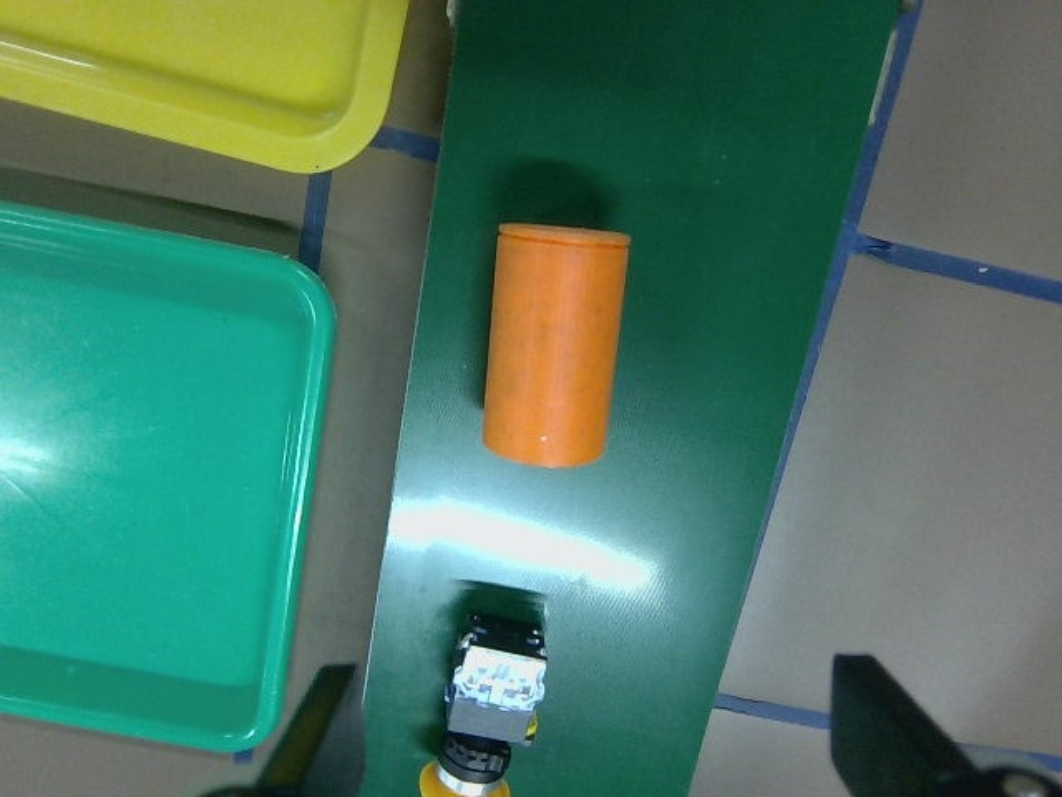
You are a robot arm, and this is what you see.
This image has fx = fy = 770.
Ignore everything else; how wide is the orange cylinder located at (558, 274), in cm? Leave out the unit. 4.5
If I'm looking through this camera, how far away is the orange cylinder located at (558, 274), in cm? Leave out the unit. 24.7
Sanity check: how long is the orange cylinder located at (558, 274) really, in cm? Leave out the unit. 8.1
